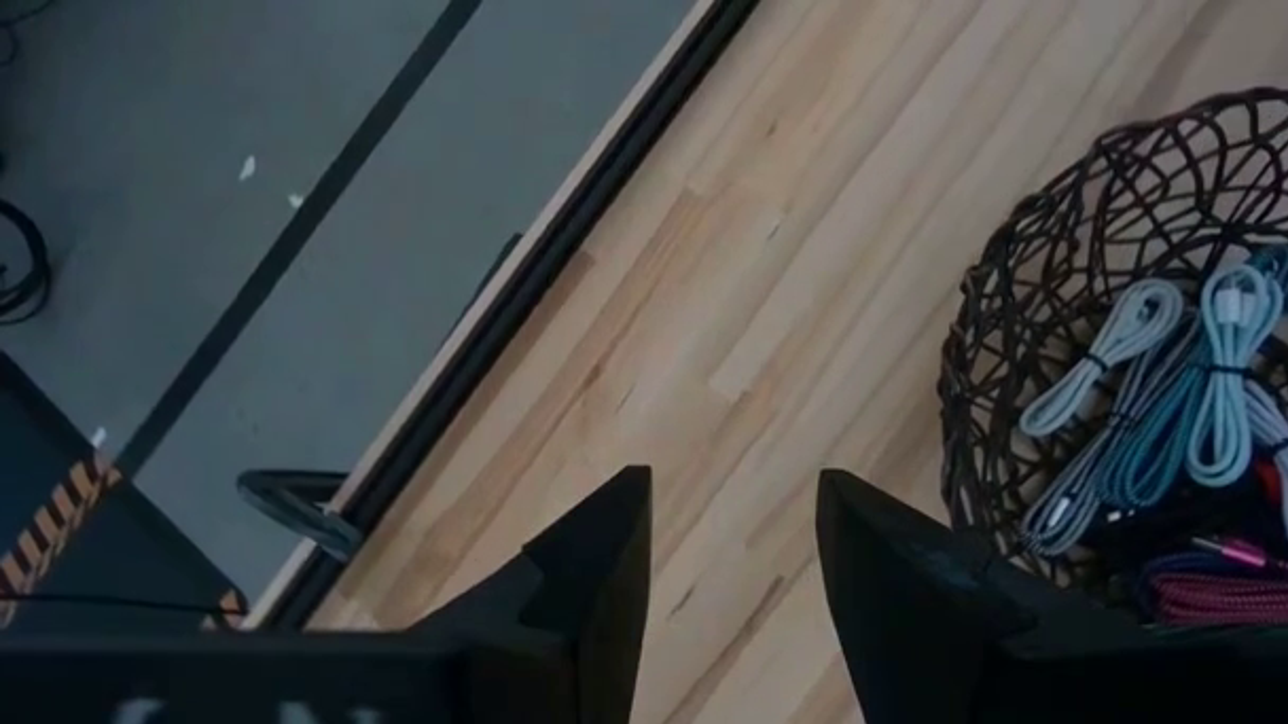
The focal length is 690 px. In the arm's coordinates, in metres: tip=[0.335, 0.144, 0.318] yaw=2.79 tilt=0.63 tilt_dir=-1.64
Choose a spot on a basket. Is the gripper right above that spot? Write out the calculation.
Basket: at (1208, 183)
Going straight down, the gripper lands at: (808, 548)
Gap right in the image ≈ 0.243 m
Gap up in the image ≈ 0.208 m
Image right, in the arm's axes = (cos(yaw), sin(yaw)) = (cos(2.79), sin(2.79)) = (-0.939, 0.344)
Image up, in the arm's axes = (-sin(yaw), cos(yaw)) = (-0.344, -0.939)
Move = gap right × image right + gap up × image up = 0.243 × (-0.939, 0.344) + 0.208 × (-0.344, -0.939) = (-0.300, -0.112) m
Target = tip + move = (0.335, 0.144) + (-0.300, -0.112) = (0.035, 0.032) m
Distance to move = √((-0.300)² + (-0.112)²) = 0.320 m
Lined up (within 0.02 m)? 0.320 ≥ 0.02, so no
